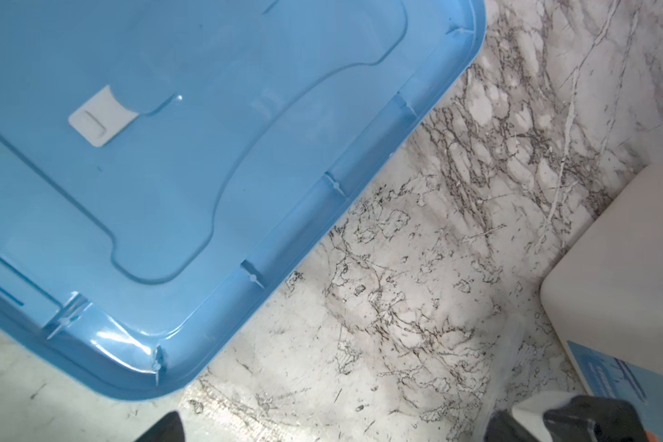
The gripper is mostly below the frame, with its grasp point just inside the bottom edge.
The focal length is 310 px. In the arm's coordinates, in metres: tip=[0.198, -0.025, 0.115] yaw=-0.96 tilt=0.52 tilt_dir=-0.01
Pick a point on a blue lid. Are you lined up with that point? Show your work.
Blue lid: at (135, 132)
Going straight down, the gripper lands at: (275, 330)
Error right in the picture ≈ -0.075 m
Error up in the picture ≈ 0.110 m
Picture right, in the arm's axes = (cos(yaw), sin(yaw)) = (cos(-0.96), sin(-0.96)) = (0.574, -0.819)
Picture up, in the arm's axes = (-sin(yaw), cos(yaw)) = (0.819, 0.574)
Move = error right · picture right + error up · picture up = -0.075 · (0.574, -0.819) + 0.110 · (0.819, 0.574) = (0.047, 0.125) m
Target = tip + move = (0.198, -0.025) + (0.047, 0.125) = (0.245, 0.100) m
Distance to move = √(0.047² + 0.125²) = 0.134 m
Lined up (within 0.02 m)? 0.134 ≥ 0.02, so no
